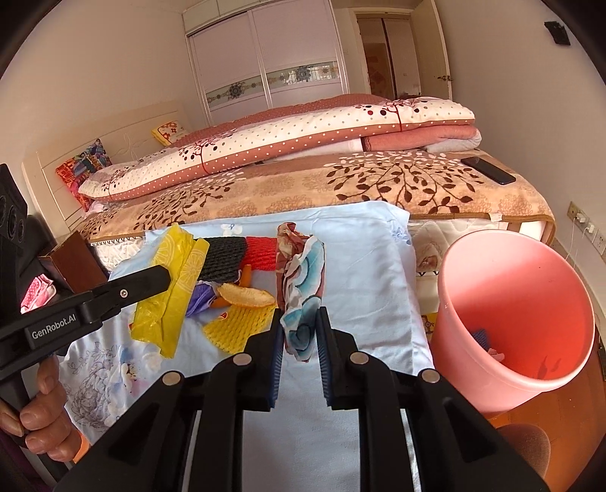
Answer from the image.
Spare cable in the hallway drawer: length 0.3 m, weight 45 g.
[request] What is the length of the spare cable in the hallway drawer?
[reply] The spare cable is 0.3 m long.
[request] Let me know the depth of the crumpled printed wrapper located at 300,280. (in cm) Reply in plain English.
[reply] The camera is 11.6 cm from the crumpled printed wrapper located at 300,280.
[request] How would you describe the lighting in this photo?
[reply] Bright, even indoor lighting
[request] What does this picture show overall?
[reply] A gripper holds a crumpled item over a cloth-covered surface with assorted scraps, next to a pink bin and a bed in a bedroom.
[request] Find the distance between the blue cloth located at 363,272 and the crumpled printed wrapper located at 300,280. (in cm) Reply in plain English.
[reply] 18.1 cm
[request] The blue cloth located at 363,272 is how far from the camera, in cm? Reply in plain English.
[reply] It's about 28.0 cm away.
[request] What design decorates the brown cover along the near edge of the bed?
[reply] It has dark branches with leaves printed on it.
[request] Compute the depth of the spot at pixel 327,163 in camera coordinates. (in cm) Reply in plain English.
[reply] Somewhere near 55.8 cm.
